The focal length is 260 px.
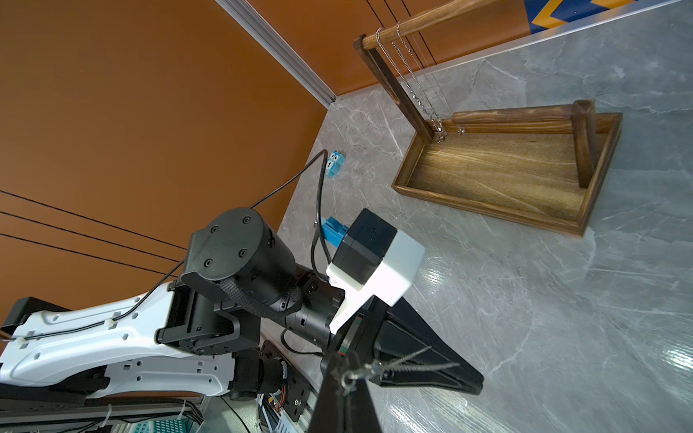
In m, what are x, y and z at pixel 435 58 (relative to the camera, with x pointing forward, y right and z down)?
(0.663, 0.225, -0.371)

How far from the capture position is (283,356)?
612 millimetres

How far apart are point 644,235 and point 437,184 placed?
276 millimetres

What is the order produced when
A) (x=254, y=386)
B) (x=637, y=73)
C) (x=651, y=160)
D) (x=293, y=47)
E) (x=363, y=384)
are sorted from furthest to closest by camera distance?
(x=293, y=47) > (x=254, y=386) > (x=637, y=73) > (x=651, y=160) > (x=363, y=384)

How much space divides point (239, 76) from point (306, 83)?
0.739 ft

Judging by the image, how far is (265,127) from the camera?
83.0cm

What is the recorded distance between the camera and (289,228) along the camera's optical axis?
0.807m

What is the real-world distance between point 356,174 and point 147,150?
0.523 meters

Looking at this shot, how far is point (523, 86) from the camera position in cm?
47.2

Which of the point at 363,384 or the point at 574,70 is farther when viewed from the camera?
the point at 574,70

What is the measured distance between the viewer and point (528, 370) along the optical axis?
0.324 meters

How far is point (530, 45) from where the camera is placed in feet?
1.636

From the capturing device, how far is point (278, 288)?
0.225 metres

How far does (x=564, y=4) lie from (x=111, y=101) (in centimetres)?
93.2

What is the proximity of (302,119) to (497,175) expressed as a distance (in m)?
0.671

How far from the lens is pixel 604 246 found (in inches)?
12.67

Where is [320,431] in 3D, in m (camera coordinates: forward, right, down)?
(0.062, -0.006, 0.047)

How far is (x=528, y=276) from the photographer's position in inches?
14.19

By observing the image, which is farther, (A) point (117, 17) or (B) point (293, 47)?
(B) point (293, 47)

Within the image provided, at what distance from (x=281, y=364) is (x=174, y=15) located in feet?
2.717

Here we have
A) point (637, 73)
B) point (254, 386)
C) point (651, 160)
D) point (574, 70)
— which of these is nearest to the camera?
point (651, 160)

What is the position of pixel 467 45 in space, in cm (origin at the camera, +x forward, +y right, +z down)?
(60.0, 27.6, -36.3)

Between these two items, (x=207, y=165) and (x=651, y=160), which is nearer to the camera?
(x=651, y=160)
